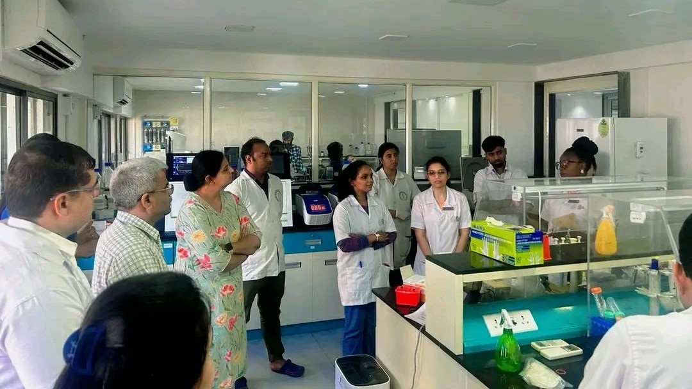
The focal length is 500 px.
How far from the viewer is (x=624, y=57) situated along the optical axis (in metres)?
4.61

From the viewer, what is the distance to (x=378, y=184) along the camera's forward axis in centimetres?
408

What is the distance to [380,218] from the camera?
3213 millimetres

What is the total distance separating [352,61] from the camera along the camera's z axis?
4.89 meters

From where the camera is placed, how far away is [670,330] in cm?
100

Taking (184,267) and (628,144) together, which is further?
(628,144)

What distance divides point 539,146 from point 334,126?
2310 millimetres

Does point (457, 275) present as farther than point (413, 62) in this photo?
No

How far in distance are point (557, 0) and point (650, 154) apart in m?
2.15

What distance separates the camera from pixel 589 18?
336 centimetres

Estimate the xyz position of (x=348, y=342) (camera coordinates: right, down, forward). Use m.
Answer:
(0.02, 0.88, 2.95)

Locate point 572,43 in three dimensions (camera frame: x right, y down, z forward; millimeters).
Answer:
(1924, -1282, 4211)

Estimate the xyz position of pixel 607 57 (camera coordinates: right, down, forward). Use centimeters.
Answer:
(251, -132, 476)

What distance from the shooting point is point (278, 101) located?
5590mm

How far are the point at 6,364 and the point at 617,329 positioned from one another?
4.26 feet

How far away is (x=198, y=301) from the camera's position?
69cm

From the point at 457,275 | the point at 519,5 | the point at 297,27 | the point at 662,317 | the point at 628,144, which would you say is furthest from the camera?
the point at 628,144

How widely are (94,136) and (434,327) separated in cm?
384

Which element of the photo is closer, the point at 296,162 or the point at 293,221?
the point at 293,221

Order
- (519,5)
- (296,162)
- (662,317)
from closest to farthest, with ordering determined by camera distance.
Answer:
1. (662,317)
2. (519,5)
3. (296,162)

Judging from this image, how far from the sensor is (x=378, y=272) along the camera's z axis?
3.06 meters

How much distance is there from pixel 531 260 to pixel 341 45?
291cm

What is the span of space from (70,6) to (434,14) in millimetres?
2234
